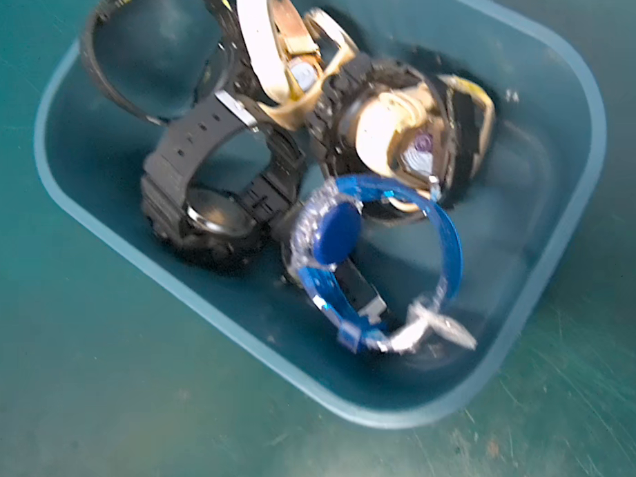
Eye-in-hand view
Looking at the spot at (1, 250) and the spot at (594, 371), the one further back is the spot at (1, 250).
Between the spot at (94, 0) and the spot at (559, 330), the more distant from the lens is the spot at (94, 0).
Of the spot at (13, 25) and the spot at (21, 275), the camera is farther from the spot at (13, 25).
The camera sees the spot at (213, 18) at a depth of 12 inches.
